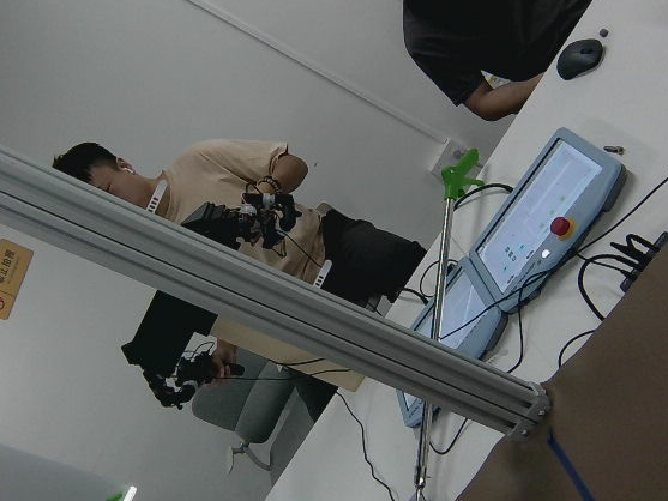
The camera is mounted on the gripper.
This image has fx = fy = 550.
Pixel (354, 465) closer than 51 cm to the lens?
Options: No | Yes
No
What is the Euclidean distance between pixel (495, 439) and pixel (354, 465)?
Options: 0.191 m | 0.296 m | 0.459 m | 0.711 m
0.459 m
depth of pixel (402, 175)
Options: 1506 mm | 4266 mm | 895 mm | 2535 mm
2535 mm
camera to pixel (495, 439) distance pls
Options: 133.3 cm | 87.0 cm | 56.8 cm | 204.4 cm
87.0 cm
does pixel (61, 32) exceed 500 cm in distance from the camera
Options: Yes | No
No
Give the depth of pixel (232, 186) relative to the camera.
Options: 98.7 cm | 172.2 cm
172.2 cm
